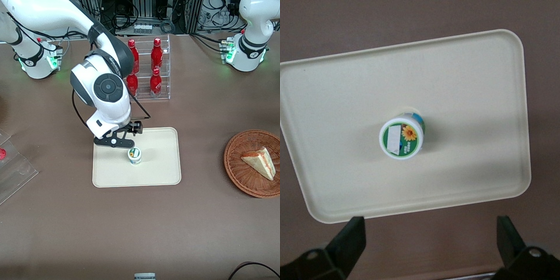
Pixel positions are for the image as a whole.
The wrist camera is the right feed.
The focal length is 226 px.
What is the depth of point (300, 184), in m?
0.375
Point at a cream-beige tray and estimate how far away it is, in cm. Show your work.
Position in the image: (484, 82)
Endpoints: (287, 146), (527, 110)
Span in the image = sqrt((527 - 287)^2 + (146 - 110)^2) = 243 px
True span ≈ 38.9 cm
Distance from the camera = focal length * true span / span in the image = 226 * 38.9 / 243 = 36.2 cm
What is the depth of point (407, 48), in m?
0.335
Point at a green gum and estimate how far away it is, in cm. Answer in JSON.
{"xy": [402, 138], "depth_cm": 28.1}
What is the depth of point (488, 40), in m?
0.335
